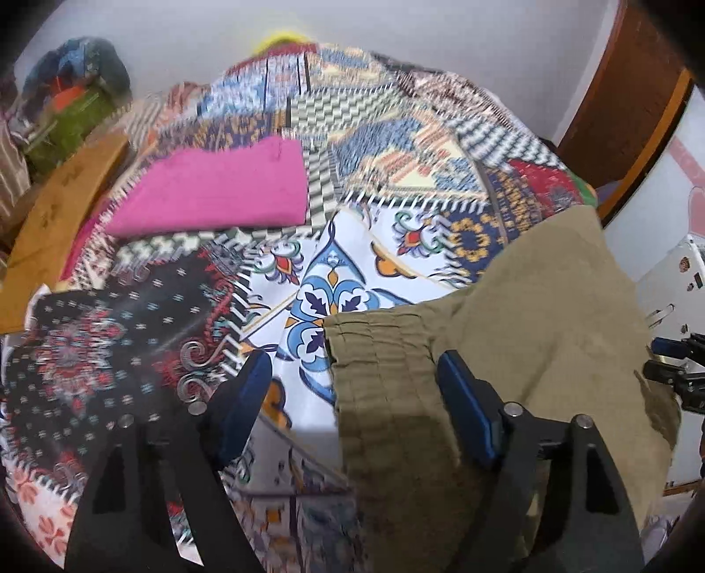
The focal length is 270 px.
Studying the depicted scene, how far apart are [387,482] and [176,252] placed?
25.1cm

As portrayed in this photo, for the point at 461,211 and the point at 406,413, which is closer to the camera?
the point at 406,413

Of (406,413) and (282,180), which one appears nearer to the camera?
(406,413)

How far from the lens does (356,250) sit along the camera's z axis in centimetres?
19.9

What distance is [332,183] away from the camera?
283 mm

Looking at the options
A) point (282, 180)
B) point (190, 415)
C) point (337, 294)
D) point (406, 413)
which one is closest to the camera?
point (190, 415)

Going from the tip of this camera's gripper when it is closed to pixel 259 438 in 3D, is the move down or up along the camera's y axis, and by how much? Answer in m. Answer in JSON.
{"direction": "down", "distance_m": 0.051}

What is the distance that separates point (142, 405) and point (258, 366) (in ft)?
0.36

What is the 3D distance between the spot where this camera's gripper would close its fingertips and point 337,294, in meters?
0.06

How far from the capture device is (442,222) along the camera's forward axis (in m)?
0.23

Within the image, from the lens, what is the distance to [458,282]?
202 millimetres

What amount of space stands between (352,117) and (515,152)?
0.27 meters

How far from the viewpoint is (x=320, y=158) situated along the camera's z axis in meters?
0.34

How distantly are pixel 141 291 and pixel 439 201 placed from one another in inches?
10.49

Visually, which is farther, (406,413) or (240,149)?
(240,149)

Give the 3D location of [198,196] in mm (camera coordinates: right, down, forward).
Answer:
(-169, -95, 248)

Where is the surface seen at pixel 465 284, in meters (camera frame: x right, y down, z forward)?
(0.088, 0.001, 0.202)

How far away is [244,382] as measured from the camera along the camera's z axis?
3.44 inches

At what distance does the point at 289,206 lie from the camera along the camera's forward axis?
25.5 centimetres

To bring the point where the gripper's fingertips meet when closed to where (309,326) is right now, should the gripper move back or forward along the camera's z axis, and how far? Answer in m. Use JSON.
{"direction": "forward", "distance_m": 0.035}

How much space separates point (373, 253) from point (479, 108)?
17.03 inches

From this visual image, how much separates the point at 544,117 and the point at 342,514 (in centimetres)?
245.1

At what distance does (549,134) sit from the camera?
1568 millimetres

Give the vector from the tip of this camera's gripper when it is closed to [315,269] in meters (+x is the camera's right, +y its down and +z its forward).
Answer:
(-0.026, -0.045, 0.053)

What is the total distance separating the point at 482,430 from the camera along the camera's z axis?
6.7 cm

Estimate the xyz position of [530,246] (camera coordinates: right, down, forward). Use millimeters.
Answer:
(146, -31, 189)

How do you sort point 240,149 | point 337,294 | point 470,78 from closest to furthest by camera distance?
point 337,294 → point 240,149 → point 470,78
